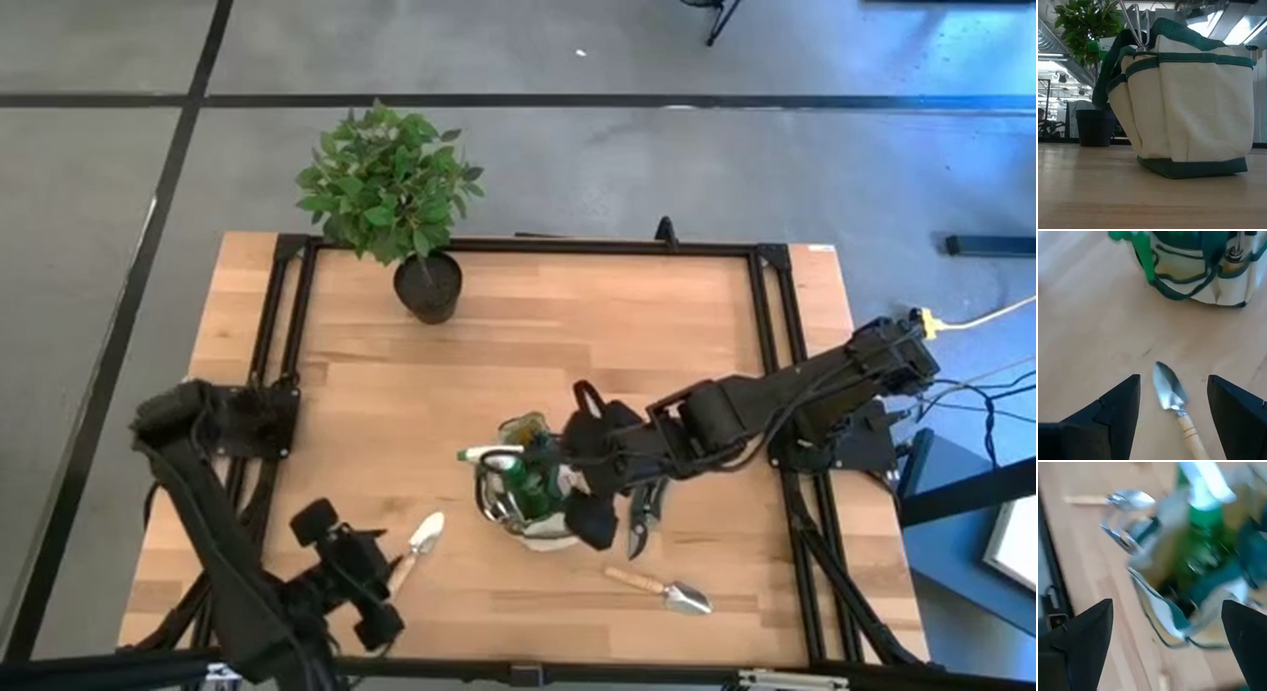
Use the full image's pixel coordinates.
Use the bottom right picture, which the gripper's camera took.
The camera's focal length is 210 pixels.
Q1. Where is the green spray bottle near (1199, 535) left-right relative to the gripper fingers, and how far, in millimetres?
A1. Right 38 millimetres

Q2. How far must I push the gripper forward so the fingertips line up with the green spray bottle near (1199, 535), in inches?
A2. Roughly 4.6 inches

